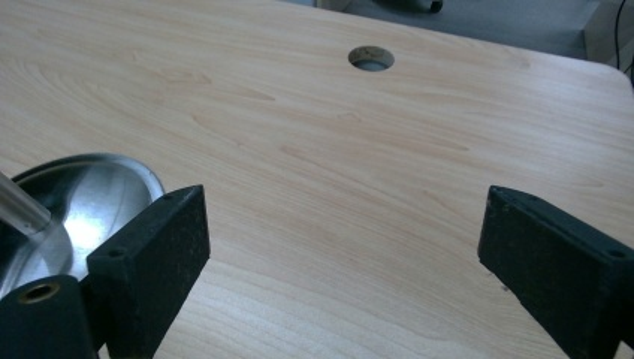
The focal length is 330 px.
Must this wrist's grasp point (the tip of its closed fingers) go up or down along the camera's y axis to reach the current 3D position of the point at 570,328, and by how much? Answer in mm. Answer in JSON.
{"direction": "down", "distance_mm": 25}

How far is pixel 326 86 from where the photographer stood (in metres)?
0.32

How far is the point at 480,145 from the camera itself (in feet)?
0.89

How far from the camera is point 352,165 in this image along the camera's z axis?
258 millimetres

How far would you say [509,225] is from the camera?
0.08 metres

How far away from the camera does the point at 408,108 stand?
0.980ft

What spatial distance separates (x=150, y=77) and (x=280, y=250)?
0.24 m

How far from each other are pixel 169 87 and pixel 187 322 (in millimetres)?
230

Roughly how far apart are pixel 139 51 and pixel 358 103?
25.4 centimetres

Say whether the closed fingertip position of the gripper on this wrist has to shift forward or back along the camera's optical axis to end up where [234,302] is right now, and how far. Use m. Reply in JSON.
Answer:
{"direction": "forward", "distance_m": 0.081}

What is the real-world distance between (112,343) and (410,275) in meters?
0.17

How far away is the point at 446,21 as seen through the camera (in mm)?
1576

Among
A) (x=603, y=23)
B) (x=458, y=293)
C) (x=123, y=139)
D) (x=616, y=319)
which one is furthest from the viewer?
(x=603, y=23)

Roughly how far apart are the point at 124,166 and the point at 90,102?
108 millimetres

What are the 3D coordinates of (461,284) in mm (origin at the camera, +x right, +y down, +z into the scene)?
(89, 65, 199)

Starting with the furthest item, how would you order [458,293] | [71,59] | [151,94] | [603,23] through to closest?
[603,23]
[71,59]
[151,94]
[458,293]

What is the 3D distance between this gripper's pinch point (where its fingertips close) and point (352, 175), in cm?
14.0

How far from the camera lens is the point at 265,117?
0.961 feet

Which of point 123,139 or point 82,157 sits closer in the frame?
point 82,157

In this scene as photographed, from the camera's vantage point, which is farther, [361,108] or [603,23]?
[603,23]

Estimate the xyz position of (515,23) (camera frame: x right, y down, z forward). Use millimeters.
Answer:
(965, -757, 1565)

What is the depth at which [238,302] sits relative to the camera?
19.4 cm

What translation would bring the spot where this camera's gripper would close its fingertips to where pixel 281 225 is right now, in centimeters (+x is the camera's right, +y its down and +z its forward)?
(-3.3, 2.5, 11.3)

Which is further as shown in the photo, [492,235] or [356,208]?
[356,208]

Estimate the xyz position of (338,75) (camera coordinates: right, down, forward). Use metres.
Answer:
(0.023, -0.105, 0.330)

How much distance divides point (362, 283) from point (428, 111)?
174 mm

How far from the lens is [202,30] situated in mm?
389
